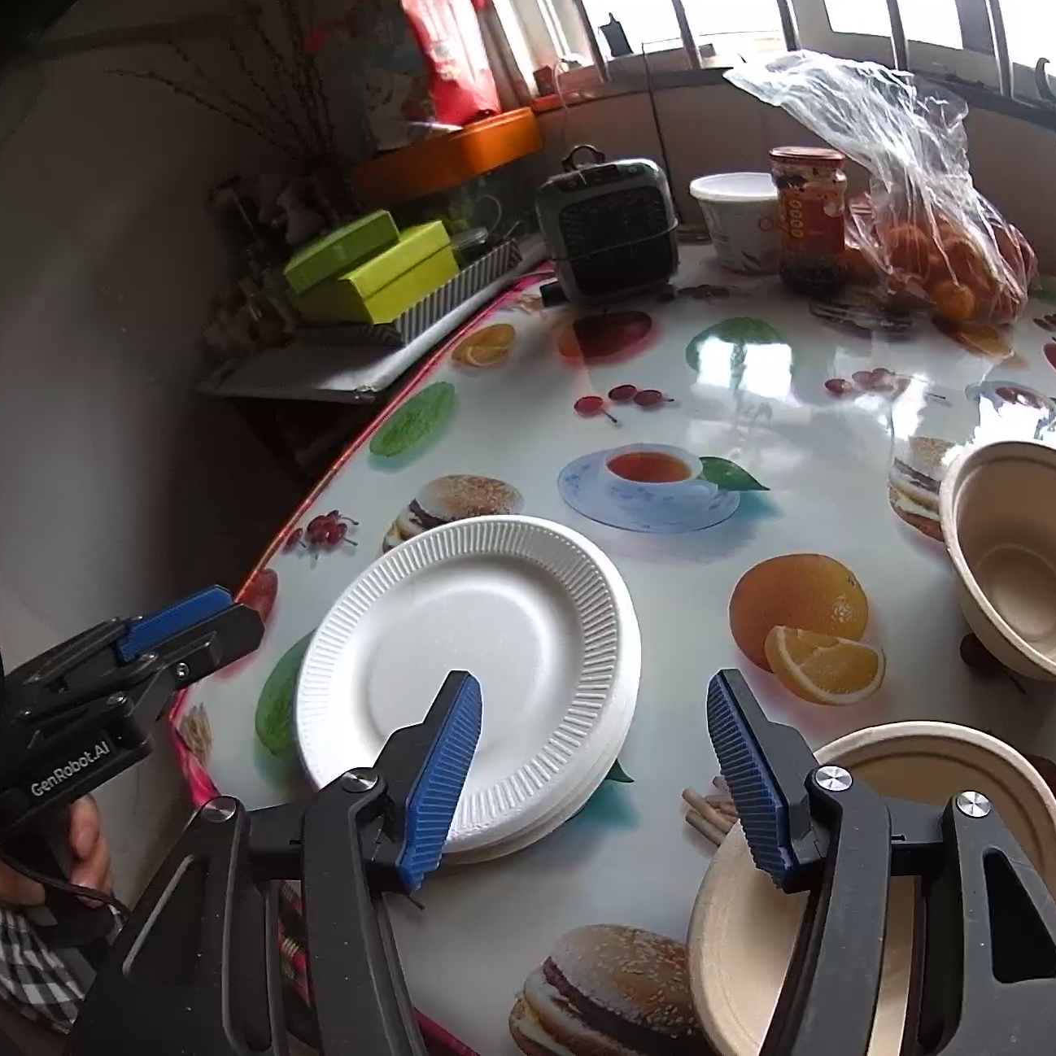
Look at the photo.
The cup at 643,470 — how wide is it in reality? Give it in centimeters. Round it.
Approx. 6 centimeters
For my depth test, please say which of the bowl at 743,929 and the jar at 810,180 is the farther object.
The jar
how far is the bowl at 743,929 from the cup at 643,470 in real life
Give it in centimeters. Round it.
Approx. 24 centimeters
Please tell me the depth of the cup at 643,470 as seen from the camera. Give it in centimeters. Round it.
Approx. 29 centimeters
